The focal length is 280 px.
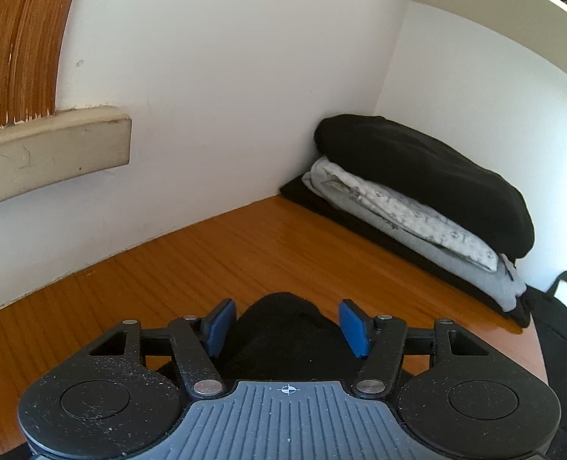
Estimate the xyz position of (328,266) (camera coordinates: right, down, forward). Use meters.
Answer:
(0.044, 0.035, 0.268)

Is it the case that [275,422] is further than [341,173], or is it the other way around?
[341,173]

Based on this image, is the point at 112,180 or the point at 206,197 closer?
the point at 112,180

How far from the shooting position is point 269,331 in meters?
0.144

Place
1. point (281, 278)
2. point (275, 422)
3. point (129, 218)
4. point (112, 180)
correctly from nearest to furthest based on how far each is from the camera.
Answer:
point (275, 422)
point (112, 180)
point (129, 218)
point (281, 278)

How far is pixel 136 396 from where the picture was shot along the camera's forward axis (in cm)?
5.2

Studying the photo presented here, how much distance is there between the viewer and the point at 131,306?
6.53 inches

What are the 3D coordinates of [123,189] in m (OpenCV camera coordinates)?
(-0.117, -0.030, 0.179)

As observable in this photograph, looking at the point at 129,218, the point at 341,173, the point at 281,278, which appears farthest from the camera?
the point at 341,173

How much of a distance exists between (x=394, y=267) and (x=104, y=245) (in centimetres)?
28.8

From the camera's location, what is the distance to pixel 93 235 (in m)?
0.172

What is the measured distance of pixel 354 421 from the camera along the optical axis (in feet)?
0.150

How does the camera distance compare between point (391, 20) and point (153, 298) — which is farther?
point (391, 20)

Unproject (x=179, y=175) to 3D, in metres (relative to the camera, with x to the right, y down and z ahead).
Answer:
(-0.088, -0.046, 0.222)

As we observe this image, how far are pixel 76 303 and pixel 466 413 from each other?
21.4 centimetres

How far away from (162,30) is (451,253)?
36.1cm

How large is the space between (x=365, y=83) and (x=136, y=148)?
42.7 centimetres

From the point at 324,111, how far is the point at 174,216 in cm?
26.0

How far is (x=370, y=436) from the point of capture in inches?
1.63

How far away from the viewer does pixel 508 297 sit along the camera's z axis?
0.821 feet

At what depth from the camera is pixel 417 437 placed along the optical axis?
1.59 inches

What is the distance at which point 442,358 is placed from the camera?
6.5cm

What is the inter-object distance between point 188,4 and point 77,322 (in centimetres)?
22.5
